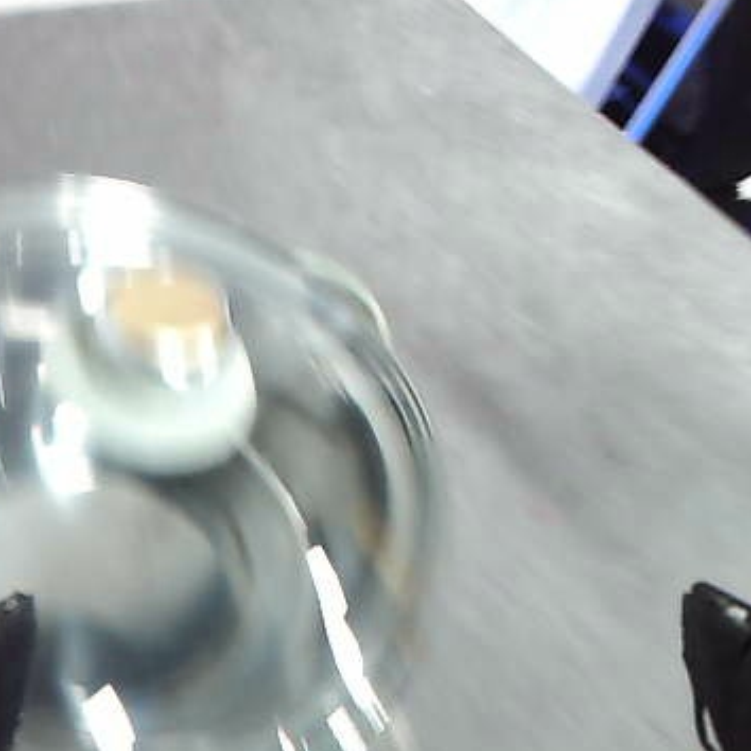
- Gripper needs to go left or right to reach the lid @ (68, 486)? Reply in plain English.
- To line up with the lid @ (68, 486), the gripper must shift left.
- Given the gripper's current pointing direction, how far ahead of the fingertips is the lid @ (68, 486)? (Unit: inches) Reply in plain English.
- Measured along the approach axis, the fingertips are short of the lid @ (68, 486) by 9.4in.
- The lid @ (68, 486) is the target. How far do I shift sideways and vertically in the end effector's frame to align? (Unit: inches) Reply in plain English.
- The sideways and vertical offset from the gripper's axis to the lid @ (68, 486) is 4.6in to the left and 3.4in down.
